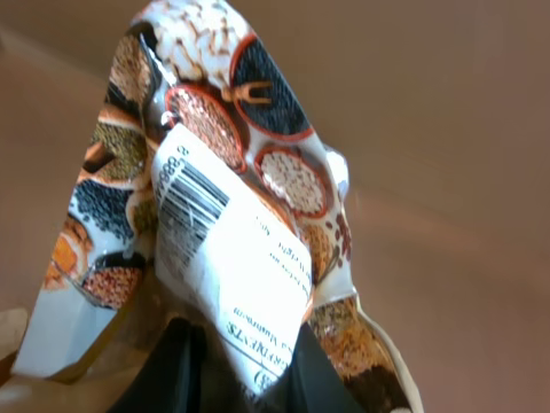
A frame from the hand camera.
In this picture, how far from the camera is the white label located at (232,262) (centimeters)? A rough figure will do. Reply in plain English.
From the viewpoint of this photo, the white label located at (232,262) is 8 cm away.
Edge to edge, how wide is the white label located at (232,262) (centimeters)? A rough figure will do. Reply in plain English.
The white label located at (232,262) measures 3 cm across.
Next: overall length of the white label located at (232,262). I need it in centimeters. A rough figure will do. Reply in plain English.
The real-world length of the white label located at (232,262) comes to approximately 5 cm.
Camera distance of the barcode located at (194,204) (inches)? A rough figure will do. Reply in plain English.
The camera is separated from the barcode located at (194,204) by 3 in.
